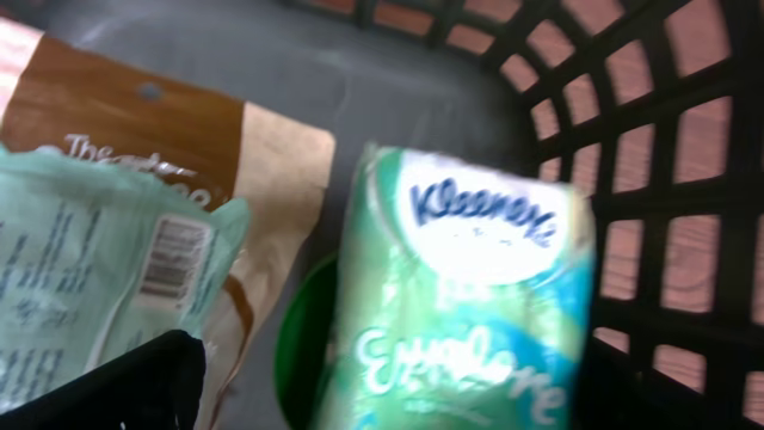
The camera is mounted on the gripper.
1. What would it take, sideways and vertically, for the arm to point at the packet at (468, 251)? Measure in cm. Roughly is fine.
That's 2 centimetres right and 3 centimetres up.
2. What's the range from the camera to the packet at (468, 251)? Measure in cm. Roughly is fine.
8 centimetres from the camera.
